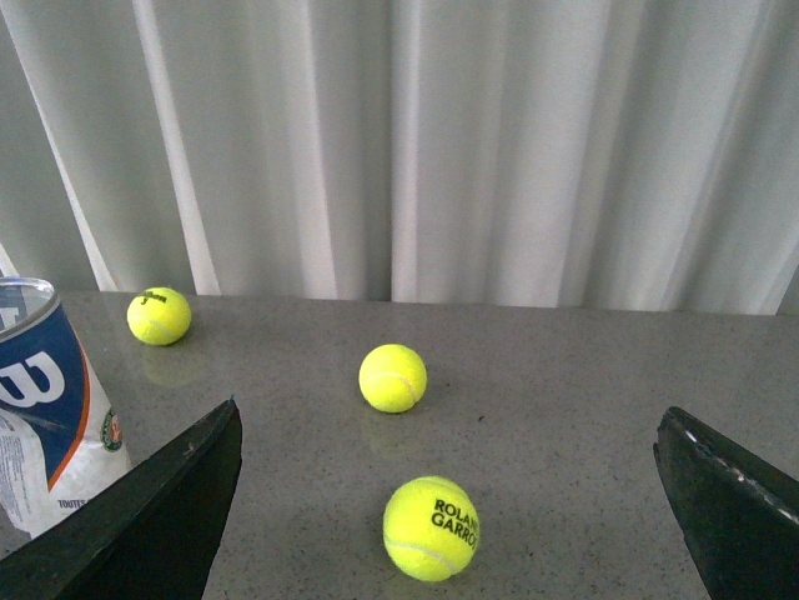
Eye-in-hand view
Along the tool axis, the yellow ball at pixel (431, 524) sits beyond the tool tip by 13.5 centimetres.
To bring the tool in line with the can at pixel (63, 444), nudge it left.
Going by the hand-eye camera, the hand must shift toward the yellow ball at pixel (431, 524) down.
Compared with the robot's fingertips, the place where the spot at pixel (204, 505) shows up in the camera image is lower.
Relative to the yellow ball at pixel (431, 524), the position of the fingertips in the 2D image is higher.
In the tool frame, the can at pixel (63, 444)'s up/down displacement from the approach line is 14.0 centimetres down.
